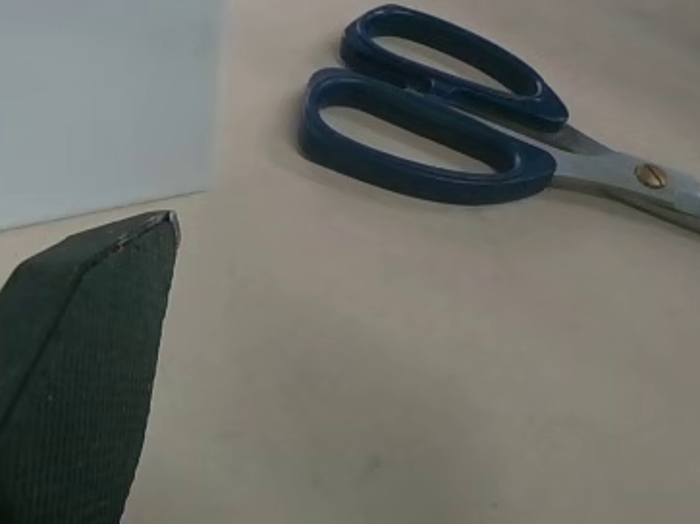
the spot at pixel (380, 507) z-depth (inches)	5.7
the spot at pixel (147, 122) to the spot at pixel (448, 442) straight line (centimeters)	9.8
